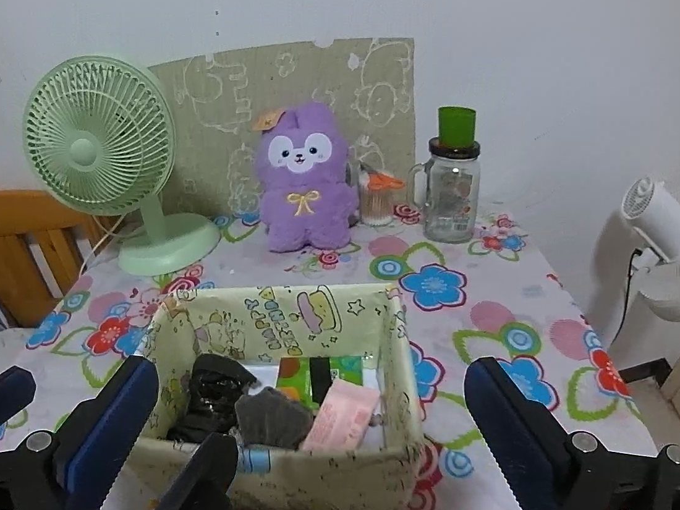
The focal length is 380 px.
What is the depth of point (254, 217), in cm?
64.7
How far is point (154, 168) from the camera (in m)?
0.43
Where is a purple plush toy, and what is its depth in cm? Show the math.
Location: (301, 159)
Edge pixels: (260, 181), (345, 173)
Apparent span = sqrt((345 - 260)^2 + (181 - 173)^2) = 85 px
Real span ≈ 12.1 cm
Distance from the camera = focal length * real span / apparent span = 380 * 12.1 / 85 = 54.1 cm
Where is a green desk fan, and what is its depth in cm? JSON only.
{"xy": [98, 120], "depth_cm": 36.3}
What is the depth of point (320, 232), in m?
0.52
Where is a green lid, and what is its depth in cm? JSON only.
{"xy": [455, 120], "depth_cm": 44.2}
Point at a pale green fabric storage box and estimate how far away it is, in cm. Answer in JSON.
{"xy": [250, 324], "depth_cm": 32.0}
